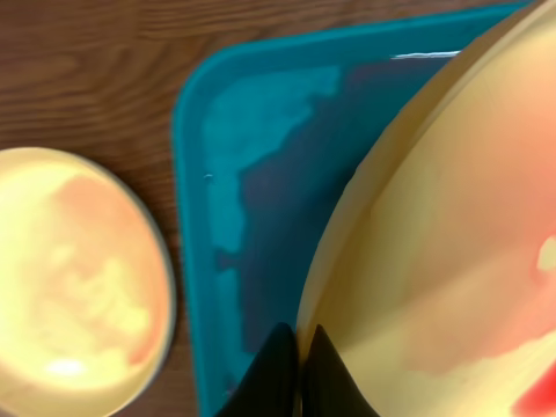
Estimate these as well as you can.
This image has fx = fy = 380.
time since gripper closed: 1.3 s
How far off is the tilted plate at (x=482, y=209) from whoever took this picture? Approximately 100 mm
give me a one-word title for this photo plates
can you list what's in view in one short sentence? there's a blue tray, a yellowish round dish on the left, a big yellow and orange plate on the right, and black gripper tips at the bottom.
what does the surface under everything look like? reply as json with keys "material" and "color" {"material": "wood", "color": "brown"}
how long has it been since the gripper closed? it's been 1.3 s since the gripper closed.
